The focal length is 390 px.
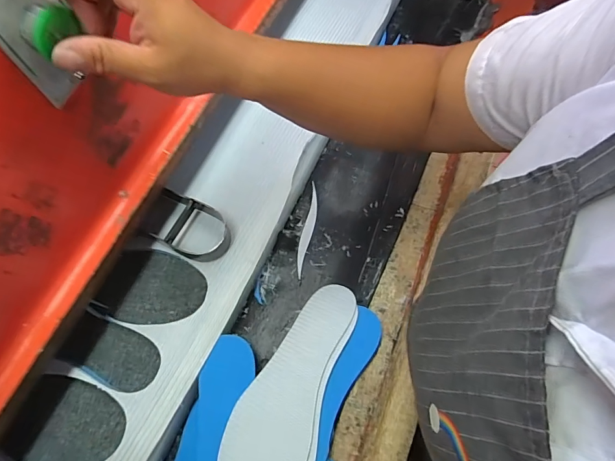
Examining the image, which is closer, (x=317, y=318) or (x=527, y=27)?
(x=527, y=27)

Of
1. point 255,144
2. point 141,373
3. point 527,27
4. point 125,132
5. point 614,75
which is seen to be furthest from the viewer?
point 255,144

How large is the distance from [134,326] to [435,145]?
0.380 meters

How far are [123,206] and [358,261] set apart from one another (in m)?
0.283

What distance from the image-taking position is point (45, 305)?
37.5 cm

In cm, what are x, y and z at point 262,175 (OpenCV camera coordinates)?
(-6.0, -7.5, 52.4)

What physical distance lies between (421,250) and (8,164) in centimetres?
42.8

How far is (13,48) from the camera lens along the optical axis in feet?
0.863

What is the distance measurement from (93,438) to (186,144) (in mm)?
336

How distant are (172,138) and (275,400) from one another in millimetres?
314

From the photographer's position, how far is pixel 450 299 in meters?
0.281

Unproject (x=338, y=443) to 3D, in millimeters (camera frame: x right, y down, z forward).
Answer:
(33, 229, 419)

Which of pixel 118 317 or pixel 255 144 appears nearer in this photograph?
pixel 118 317

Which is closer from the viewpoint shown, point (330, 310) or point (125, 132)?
point (125, 132)

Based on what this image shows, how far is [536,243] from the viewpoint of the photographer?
0.753 ft

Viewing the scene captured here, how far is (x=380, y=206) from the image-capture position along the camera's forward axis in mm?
528

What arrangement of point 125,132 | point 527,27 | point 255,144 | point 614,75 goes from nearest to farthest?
point 614,75 → point 527,27 → point 125,132 → point 255,144

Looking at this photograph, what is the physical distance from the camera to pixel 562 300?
21.2cm

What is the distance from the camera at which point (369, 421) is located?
42.4cm

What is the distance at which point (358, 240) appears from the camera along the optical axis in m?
0.513

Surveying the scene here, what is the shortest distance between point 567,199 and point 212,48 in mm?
247

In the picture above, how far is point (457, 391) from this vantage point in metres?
0.238

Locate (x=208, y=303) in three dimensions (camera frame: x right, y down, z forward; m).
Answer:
(-0.115, 0.085, 0.455)
